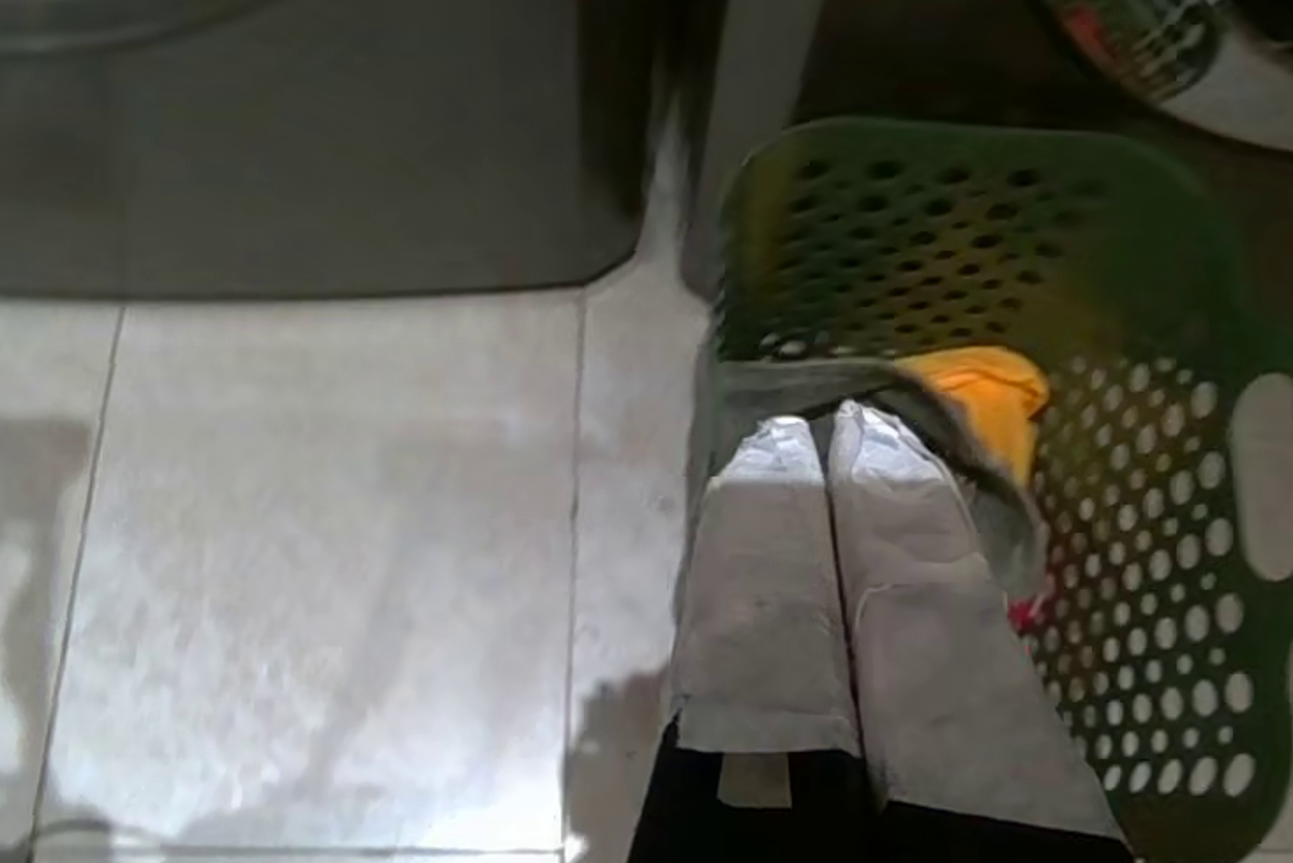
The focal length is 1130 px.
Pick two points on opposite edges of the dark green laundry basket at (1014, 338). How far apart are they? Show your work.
Physical size ≈ 34.7 cm
Edge pixels: (832, 120), (1287, 666)
Size in pixels = √((1287 − 832)² + (666 − 120)²) = 711 px
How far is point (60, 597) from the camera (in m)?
0.754
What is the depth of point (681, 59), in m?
0.684
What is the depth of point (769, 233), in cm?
64.3
